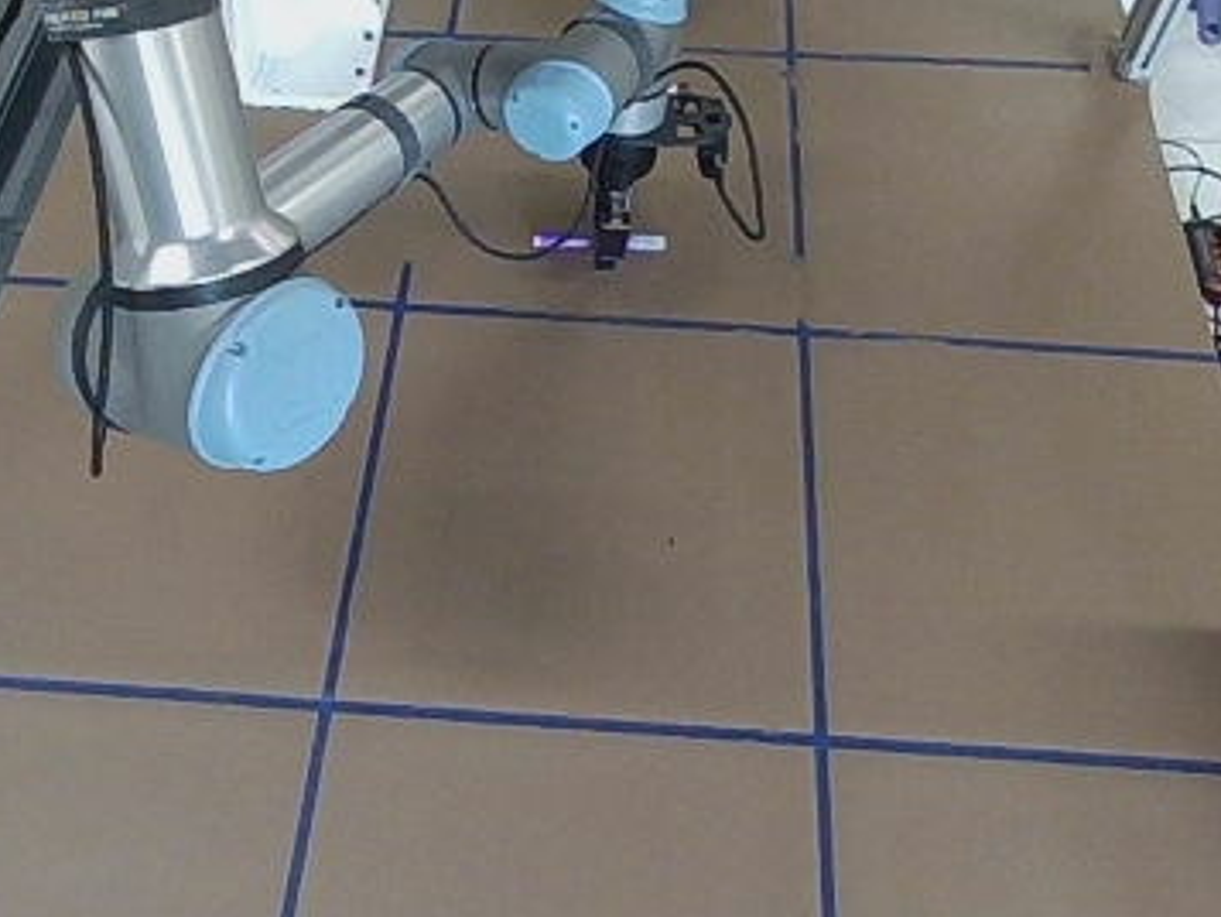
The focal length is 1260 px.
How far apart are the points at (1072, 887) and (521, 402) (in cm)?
60.1
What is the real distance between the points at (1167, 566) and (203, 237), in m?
0.858
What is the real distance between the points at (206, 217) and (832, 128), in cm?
87.3
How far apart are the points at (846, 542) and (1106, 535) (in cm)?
23.0
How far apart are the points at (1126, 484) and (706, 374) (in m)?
0.391
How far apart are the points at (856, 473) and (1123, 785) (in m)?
0.327
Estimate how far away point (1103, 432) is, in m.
1.173
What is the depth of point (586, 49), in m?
0.994
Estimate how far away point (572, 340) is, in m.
1.229
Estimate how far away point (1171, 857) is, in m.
0.957
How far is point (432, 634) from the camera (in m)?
1.058
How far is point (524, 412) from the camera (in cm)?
118.4
